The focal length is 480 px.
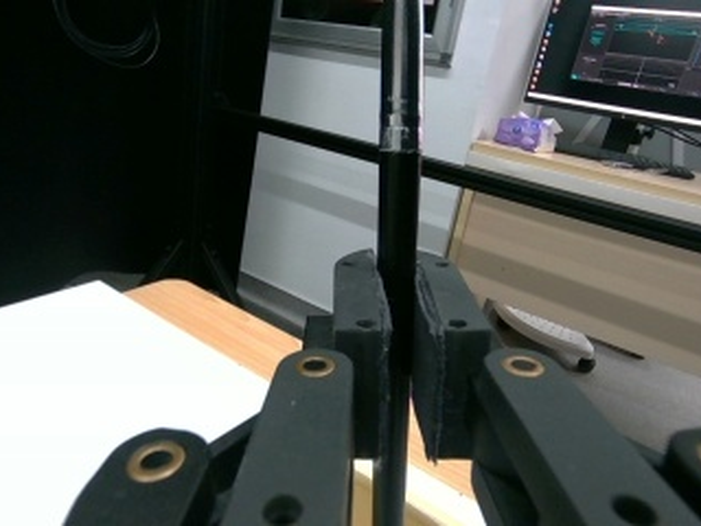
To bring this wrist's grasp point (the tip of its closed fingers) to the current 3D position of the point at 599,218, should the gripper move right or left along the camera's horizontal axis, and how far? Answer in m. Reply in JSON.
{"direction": "right", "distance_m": 0.454}

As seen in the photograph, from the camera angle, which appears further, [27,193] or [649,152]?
[649,152]

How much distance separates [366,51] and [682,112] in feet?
3.049

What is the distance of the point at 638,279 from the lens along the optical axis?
115.4 cm

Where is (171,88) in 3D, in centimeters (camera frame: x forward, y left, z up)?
(131.3, 49.3, 48.2)

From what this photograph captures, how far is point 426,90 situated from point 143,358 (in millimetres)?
1078

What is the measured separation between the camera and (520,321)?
1759 millimetres

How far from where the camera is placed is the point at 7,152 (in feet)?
3.368

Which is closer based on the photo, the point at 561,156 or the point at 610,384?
the point at 561,156

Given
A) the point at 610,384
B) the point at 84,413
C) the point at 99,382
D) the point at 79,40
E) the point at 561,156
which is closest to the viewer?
the point at 84,413

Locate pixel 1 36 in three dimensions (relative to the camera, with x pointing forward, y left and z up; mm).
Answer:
(964, 711, 462)

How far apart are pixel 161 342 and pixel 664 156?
1842 mm

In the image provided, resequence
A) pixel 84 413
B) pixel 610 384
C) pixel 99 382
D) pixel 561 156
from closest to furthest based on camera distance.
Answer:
pixel 84 413 → pixel 99 382 → pixel 561 156 → pixel 610 384

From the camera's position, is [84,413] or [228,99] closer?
[84,413]

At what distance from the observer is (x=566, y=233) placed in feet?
3.968

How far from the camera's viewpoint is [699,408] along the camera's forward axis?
1608 mm

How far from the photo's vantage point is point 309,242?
163.2 cm

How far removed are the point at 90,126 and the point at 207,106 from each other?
0.933ft

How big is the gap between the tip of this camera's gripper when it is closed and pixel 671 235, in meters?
0.903

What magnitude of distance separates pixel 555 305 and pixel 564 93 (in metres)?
0.682

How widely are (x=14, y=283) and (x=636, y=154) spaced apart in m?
1.878

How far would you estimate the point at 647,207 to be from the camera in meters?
1.078

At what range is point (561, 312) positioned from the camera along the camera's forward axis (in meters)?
1.285

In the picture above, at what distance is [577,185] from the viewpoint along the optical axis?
1.130 meters

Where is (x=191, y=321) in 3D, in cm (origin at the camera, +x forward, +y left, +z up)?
(48.8, 16.2, -6.0)

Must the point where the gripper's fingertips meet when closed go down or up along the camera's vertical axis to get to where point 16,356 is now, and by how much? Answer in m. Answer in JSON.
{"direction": "down", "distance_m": 0.065}

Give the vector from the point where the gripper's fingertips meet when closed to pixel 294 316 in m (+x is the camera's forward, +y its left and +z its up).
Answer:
(1.566, 0.205, -0.182)
